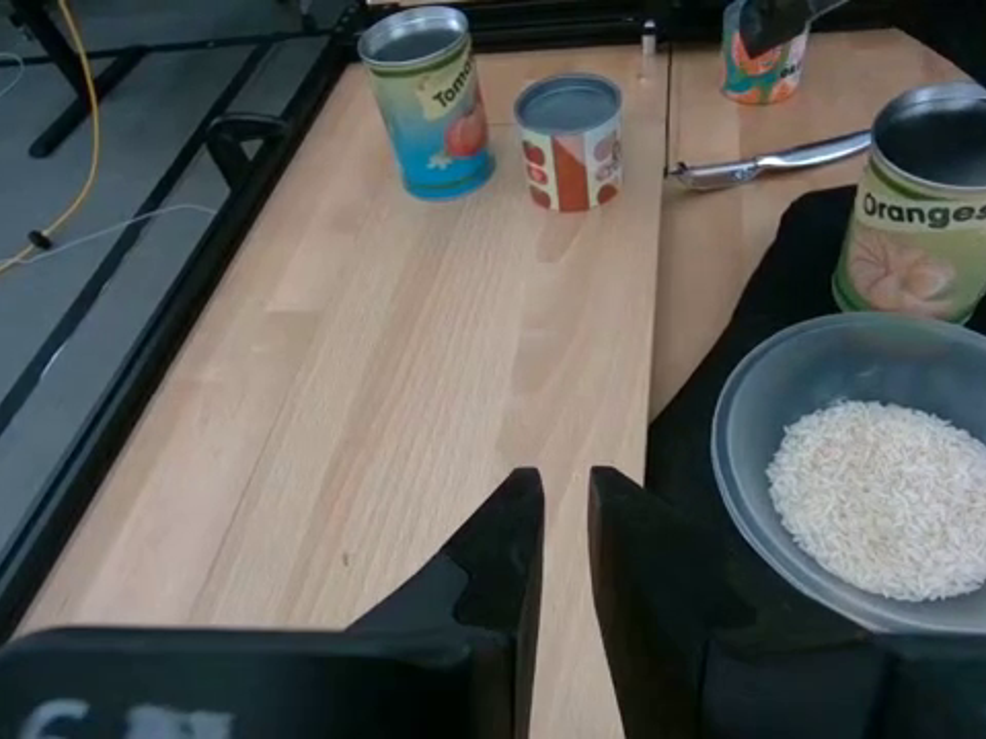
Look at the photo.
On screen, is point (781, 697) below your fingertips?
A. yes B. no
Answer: A
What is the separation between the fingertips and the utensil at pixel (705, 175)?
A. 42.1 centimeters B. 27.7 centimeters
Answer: A
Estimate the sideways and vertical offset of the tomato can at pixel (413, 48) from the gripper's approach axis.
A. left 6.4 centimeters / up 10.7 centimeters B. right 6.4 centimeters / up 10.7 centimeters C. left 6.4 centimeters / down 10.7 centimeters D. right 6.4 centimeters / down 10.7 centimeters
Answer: A
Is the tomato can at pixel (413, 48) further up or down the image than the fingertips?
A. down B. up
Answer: B
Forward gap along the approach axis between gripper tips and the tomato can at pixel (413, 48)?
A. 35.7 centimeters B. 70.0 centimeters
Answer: A
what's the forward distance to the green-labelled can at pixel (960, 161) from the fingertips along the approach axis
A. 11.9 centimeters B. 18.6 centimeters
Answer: B
